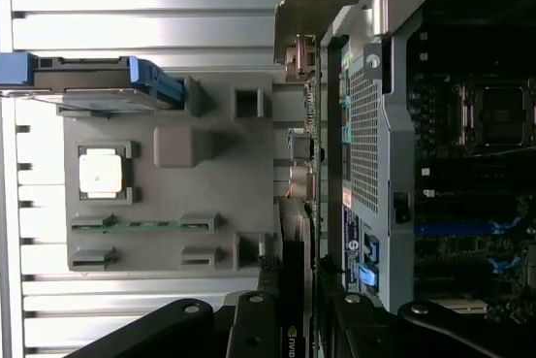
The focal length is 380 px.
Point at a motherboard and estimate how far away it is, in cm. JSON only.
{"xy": [499, 95], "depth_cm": 39.2}
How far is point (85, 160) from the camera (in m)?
0.381
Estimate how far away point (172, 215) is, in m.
0.402
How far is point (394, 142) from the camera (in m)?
0.241
